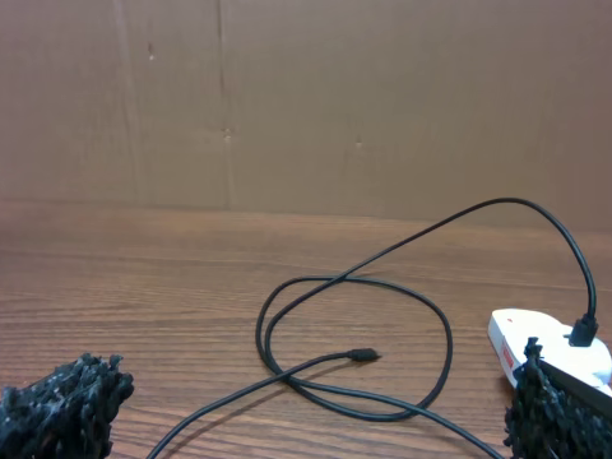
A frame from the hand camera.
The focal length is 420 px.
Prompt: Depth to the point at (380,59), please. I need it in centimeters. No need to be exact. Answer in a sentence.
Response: The z-distance from the camera to the point at (380,59) is 54 cm.

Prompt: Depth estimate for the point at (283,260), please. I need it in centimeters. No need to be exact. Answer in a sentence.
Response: Along the camera's viewing axis, the point at (283,260) is 51 cm out.

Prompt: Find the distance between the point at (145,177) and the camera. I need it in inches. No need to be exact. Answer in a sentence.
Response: Looking through the camera, the point at (145,177) is about 26 in away.

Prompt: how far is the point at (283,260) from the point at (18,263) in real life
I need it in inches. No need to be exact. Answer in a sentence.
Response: The real-world distance between the point at (18,263) and the point at (283,260) is approximately 12 in.

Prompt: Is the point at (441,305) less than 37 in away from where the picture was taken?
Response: Yes.

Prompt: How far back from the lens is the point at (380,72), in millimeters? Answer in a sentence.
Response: The point at (380,72) is at a depth of 551 mm.

